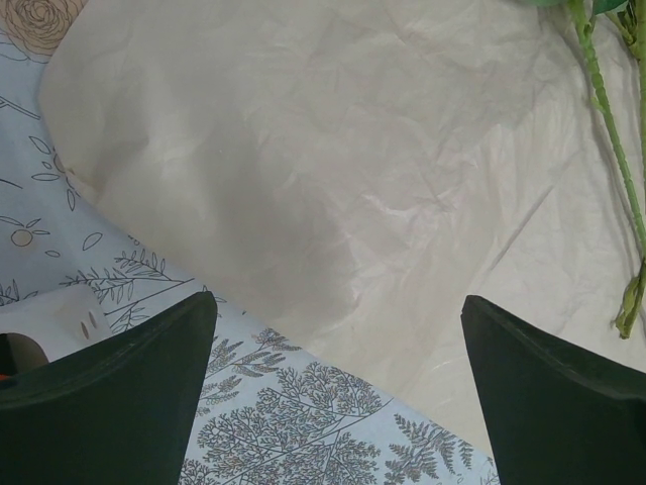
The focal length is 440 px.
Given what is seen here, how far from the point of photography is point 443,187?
240mm

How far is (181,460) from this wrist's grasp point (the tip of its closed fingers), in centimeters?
6.7

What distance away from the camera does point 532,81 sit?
26.0 cm

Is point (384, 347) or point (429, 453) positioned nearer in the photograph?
point (384, 347)

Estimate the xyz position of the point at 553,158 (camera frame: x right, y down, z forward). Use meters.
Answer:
(0.149, -0.054, 0.271)

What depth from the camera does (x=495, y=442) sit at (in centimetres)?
11.7

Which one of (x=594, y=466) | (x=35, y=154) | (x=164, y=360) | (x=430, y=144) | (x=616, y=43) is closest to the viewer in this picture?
(x=594, y=466)

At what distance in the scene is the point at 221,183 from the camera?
0.207m

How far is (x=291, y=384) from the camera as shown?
25.3 centimetres

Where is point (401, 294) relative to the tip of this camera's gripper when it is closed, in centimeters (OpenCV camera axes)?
(3.7, 0.9, 9.1)

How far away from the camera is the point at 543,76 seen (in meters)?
0.261

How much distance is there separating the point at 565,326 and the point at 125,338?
0.957ft

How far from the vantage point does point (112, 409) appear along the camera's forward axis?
85 mm

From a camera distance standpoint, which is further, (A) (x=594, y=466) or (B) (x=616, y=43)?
(B) (x=616, y=43)

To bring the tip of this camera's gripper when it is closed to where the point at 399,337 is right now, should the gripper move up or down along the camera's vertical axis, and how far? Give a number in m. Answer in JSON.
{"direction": "down", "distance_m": 0.036}

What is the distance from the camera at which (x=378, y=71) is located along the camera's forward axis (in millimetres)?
237

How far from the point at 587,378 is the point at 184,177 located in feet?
0.588

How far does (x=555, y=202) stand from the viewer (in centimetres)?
27.7

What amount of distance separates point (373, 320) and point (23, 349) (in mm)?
165

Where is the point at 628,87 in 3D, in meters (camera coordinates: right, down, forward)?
(0.205, -0.104, 0.278)

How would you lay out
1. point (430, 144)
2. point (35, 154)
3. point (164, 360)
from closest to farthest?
point (164, 360)
point (35, 154)
point (430, 144)

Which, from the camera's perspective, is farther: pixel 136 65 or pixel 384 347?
pixel 384 347

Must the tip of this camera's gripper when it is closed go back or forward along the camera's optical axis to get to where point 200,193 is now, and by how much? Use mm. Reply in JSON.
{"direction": "forward", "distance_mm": 57}

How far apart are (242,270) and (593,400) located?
16.5 centimetres

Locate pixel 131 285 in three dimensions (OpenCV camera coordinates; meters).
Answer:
(-0.097, 0.022, 0.224)

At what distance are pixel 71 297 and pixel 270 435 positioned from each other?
13.3 cm

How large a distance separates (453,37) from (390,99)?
0.057m
